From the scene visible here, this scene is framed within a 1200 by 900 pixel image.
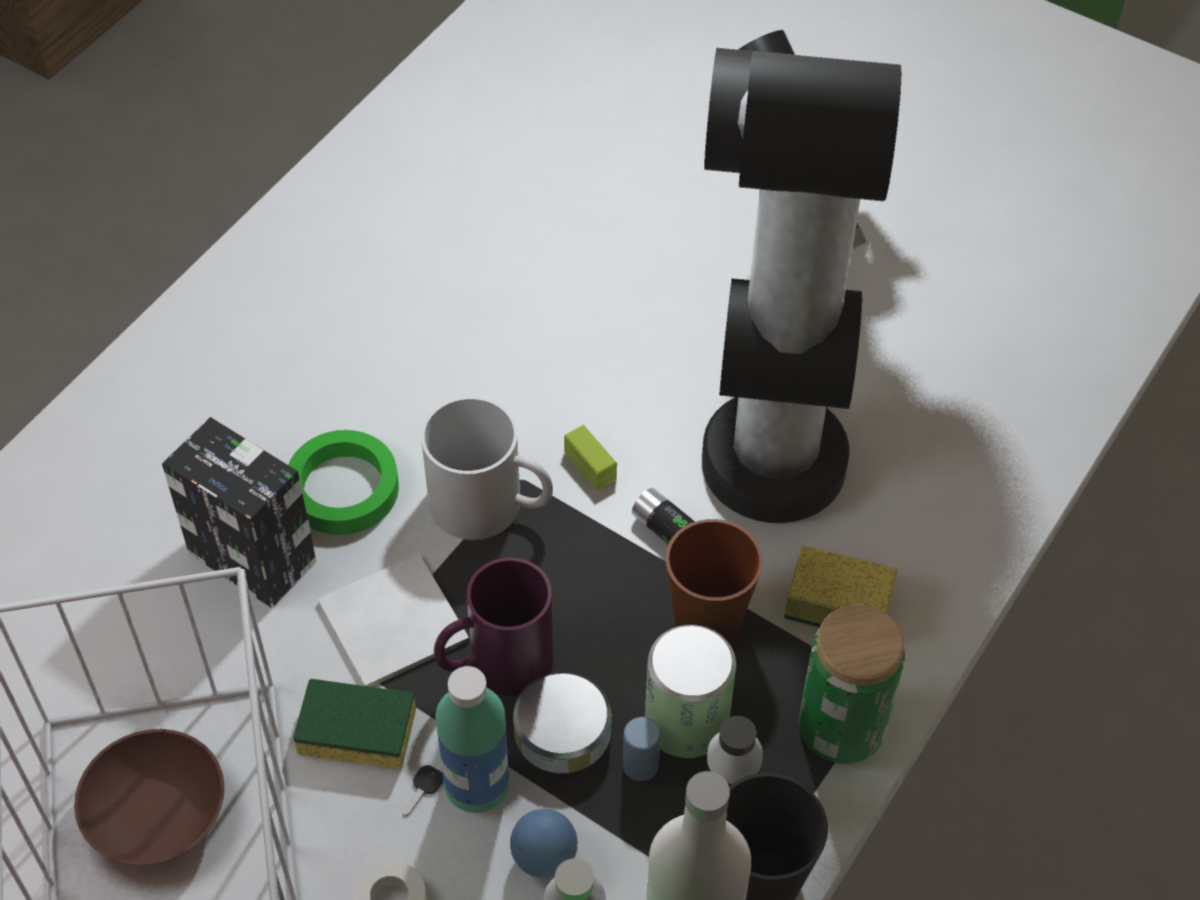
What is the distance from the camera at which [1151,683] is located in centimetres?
259.1

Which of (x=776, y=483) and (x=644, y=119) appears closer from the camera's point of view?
(x=776, y=483)

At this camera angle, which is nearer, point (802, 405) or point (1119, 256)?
point (802, 405)

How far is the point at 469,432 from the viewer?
72.72 inches

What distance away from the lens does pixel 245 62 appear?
3.274 meters

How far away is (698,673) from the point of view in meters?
1.635

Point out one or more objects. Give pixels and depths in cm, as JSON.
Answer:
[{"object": "mug", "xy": [474, 447], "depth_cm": 186.7}]

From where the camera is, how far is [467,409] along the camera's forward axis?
1.818m

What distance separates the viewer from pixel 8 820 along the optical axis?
167.2cm

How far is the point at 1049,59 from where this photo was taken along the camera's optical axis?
2232 mm

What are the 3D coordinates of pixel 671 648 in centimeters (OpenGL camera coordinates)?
(6.0, -16.7, -164.9)

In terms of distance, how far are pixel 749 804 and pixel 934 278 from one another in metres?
0.678

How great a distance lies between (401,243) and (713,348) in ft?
1.157

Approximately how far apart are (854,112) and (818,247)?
139 mm

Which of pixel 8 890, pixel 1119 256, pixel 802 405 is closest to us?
pixel 8 890

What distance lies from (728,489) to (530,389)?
239 millimetres

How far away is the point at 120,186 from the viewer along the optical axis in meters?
3.106

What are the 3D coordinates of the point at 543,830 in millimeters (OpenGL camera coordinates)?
(-46, -312, -1608)
